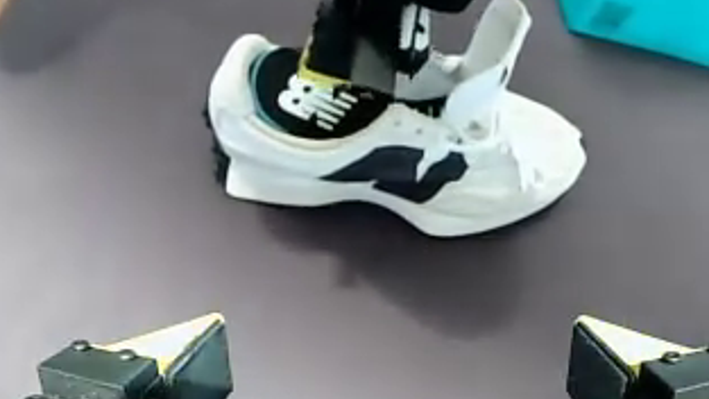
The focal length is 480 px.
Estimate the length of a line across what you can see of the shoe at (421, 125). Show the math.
Actual span ≈ 23.9 cm
Opposite edges: (226, 156), (541, 106)
Apparent span = √((541 − 226)² + (156 − 106)²) = 319 px
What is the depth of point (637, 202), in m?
0.422
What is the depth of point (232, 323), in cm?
30.2
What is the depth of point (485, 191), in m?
0.339
